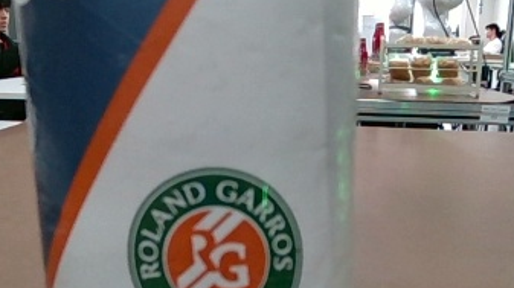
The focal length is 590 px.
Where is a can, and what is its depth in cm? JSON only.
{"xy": [199, 142], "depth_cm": 9.7}
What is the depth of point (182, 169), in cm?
9.8
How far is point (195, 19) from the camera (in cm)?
9.3
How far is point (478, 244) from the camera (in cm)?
48.0
